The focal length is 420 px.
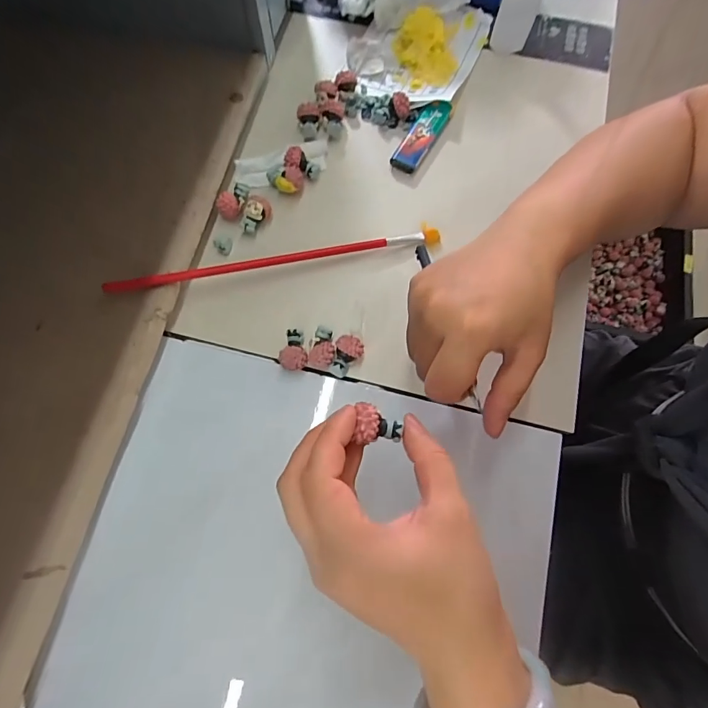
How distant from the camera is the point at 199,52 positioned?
1.240 ft

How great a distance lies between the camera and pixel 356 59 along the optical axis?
1.255 feet

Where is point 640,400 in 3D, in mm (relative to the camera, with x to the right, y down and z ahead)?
(290, 47, 425)

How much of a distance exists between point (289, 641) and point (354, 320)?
212mm

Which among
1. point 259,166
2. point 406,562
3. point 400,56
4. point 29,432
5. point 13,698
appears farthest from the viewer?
point 400,56

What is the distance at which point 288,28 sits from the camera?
1.319 feet

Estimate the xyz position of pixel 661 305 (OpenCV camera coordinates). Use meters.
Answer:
(0.626, -0.099, 0.854)

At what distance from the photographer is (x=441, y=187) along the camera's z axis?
1.151ft

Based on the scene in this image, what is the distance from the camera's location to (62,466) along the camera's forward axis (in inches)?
10.80

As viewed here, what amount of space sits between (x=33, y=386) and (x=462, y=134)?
0.386 meters

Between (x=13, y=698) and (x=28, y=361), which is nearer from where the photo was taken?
(x=13, y=698)

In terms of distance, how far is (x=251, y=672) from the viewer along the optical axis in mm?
247

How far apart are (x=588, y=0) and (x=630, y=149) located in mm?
268

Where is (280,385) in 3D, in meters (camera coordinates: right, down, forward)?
(-0.053, 0.023, 0.301)

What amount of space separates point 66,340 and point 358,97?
0.307 meters

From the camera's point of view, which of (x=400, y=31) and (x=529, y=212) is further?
(x=400, y=31)

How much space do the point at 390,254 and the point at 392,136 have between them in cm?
11.8

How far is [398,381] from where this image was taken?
299 millimetres

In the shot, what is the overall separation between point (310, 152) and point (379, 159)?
5.9 centimetres

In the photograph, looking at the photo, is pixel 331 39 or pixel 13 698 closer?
pixel 13 698

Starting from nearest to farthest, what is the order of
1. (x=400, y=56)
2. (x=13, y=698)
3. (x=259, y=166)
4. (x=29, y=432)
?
(x=13, y=698)
(x=29, y=432)
(x=259, y=166)
(x=400, y=56)

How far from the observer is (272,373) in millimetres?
303

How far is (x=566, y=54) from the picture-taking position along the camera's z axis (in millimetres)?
400
